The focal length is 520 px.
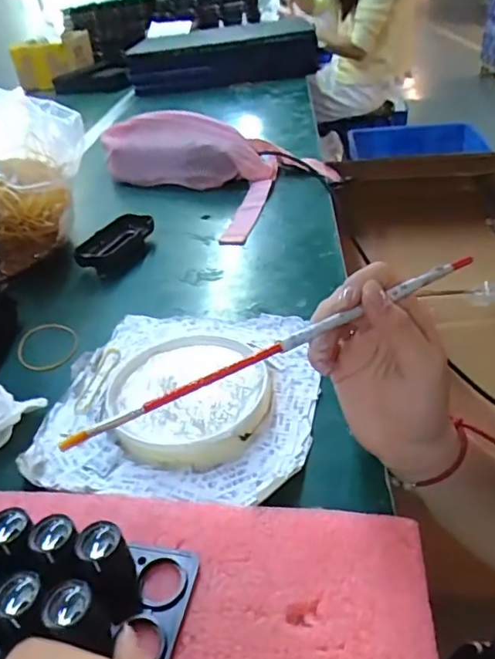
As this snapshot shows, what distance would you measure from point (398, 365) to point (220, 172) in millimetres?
527

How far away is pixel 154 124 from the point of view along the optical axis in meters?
0.773

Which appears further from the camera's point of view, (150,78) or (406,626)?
(150,78)

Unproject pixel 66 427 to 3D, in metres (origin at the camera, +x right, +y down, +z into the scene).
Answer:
(-0.135, 0.073, 0.387)

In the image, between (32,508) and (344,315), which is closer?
(344,315)

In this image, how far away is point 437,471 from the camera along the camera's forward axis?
31.5 cm

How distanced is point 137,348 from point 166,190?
0.380 m

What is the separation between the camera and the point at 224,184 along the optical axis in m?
0.753

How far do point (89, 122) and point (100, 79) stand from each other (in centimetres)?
13.9

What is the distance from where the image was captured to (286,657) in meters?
0.239

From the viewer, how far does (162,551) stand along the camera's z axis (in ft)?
0.939

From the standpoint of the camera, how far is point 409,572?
264 millimetres

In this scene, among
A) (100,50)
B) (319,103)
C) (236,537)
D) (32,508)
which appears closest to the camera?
(236,537)

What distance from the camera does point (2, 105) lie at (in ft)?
1.910

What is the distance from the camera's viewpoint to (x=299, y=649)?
24.1 cm

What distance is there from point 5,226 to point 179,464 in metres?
0.357

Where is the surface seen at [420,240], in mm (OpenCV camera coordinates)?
(254, -131, 763)

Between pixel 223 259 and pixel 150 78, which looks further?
pixel 150 78

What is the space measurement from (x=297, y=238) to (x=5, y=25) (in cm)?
241.0

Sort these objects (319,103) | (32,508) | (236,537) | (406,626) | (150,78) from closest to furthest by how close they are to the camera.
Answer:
(406,626)
(236,537)
(32,508)
(150,78)
(319,103)

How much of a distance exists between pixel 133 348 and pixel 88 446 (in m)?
0.111

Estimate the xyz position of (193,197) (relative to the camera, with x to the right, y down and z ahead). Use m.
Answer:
(-0.078, -0.190, 0.751)

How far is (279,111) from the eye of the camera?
1.087 metres
